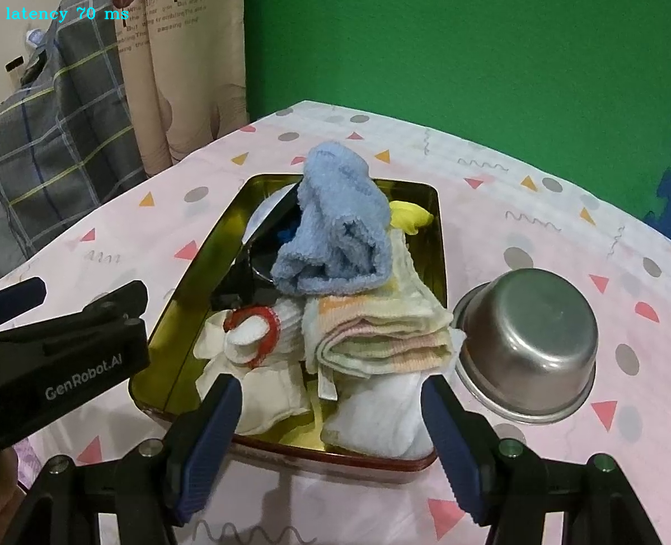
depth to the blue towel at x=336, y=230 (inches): 5.9
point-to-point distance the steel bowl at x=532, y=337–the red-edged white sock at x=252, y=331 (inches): 6.7
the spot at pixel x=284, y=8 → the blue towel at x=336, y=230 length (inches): 24.5
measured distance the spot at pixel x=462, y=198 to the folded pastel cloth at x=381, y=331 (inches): 10.8
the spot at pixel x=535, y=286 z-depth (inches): 8.6
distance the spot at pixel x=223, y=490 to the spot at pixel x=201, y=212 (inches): 11.4
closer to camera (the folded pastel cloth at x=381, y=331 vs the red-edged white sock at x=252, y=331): folded pastel cloth
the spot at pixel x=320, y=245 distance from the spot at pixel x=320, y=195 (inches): 1.1
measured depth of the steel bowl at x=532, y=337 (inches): 7.5
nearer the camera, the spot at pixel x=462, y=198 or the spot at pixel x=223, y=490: spot at pixel x=223, y=490
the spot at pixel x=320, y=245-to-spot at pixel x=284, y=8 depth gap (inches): 14.0
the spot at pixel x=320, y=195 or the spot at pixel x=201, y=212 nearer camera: spot at pixel x=320, y=195
